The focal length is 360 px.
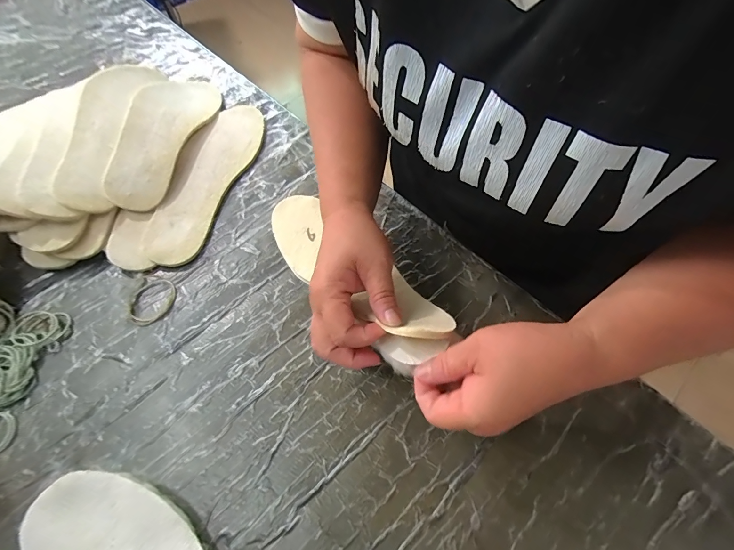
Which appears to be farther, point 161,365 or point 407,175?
point 407,175

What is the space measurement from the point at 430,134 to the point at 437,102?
0.080ft

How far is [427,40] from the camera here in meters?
0.22

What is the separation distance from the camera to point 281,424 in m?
0.33

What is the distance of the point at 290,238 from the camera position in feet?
1.34

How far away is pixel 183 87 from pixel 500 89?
53.6 cm

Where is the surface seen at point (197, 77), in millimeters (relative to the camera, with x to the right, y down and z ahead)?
(-273, -317, 601)

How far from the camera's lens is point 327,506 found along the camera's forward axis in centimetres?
29.4

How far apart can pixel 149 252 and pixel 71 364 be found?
0.14m

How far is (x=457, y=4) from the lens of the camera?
0.656 feet

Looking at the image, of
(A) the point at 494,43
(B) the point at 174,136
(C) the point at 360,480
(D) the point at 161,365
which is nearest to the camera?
(A) the point at 494,43

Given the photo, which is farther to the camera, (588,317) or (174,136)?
(174,136)

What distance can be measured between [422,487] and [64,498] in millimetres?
293

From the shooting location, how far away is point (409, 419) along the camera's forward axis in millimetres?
325

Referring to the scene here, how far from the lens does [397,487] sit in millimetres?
297

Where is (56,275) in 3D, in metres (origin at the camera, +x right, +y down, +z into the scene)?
(-0.355, 0.002, 0.424)

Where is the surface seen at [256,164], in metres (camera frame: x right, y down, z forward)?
(-0.151, -0.152, 0.505)

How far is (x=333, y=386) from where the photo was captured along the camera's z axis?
0.34 meters

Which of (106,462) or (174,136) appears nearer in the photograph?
(106,462)

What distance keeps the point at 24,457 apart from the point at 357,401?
0.30 m

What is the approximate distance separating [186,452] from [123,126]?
0.40m

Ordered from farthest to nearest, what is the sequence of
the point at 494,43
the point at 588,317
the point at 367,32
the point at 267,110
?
the point at 267,110 → the point at 367,32 → the point at 588,317 → the point at 494,43

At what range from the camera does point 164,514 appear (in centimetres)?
28.2
